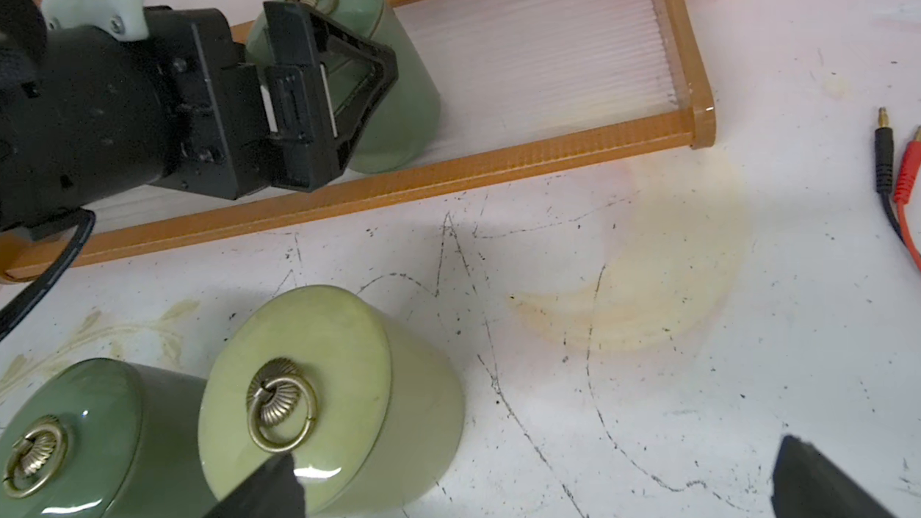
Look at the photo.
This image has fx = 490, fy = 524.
| the sage green canister located at (405, 111) left-right relation to gripper | Left. |
| gripper approach distance the sage green canister located at (405, 111) | 8 in. |
